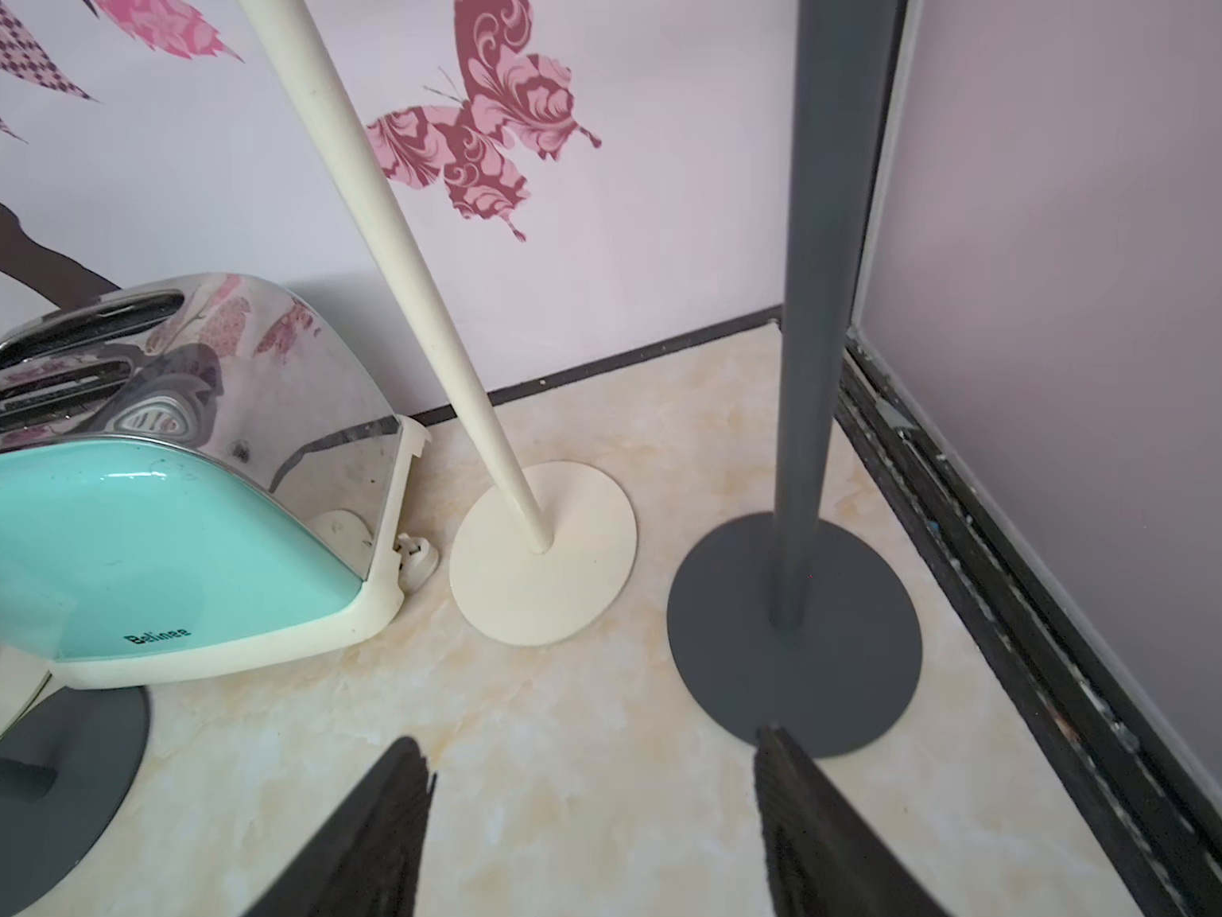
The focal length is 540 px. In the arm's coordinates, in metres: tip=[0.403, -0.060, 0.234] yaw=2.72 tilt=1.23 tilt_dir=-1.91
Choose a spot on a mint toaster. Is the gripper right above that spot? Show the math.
Mint toaster: pixel (134, 505)
Spot straight below the gripper: (692, 912)
Offset right in the image ≈ -0.239 m
Offset up in the image ≈ 0.130 m
Image right, in the arm's axes = (cos(yaw), sin(yaw)) = (cos(2.72), sin(2.72)) = (-0.912, 0.409)
Image up, in the arm's axes = (-sin(yaw), cos(yaw)) = (-0.409, -0.912)
Move = offset right × image right + offset up × image up = -0.239 × (-0.912, 0.409) + 0.130 × (-0.409, -0.912) = (0.165, -0.216) m
Target = tip + move = (0.403, -0.060) + (0.165, -0.216) = (0.568, -0.276) m
Length of the move = √(0.165² + (-0.216)²) = 0.272 m
Lined up (within 0.02 m)? 0.272 ≥ 0.02, so no
